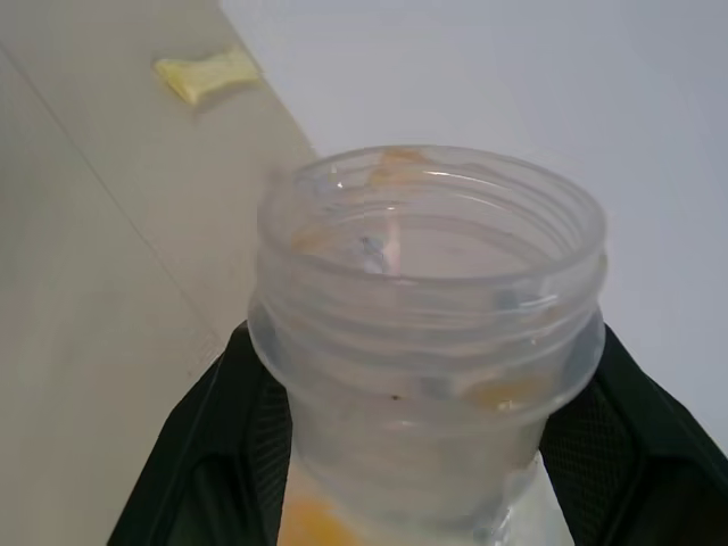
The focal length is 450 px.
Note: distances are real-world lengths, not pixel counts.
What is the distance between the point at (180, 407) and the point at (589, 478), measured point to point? 0.063 meters.
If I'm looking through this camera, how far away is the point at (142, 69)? 0.401 meters.
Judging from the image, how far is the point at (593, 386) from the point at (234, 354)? 0.055 meters.
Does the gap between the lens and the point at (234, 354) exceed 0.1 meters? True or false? False.
